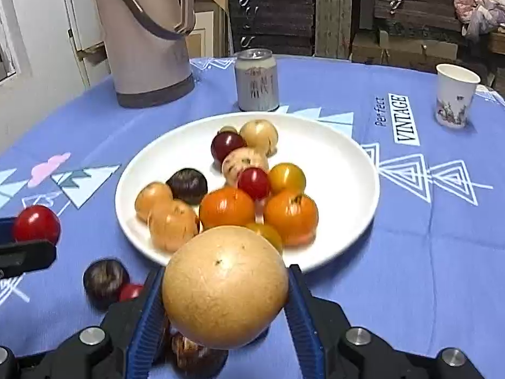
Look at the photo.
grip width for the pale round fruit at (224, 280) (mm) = 43
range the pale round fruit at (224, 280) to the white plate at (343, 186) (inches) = 10
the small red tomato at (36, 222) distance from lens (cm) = 17
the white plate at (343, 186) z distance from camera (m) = 0.32
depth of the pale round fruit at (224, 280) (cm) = 10
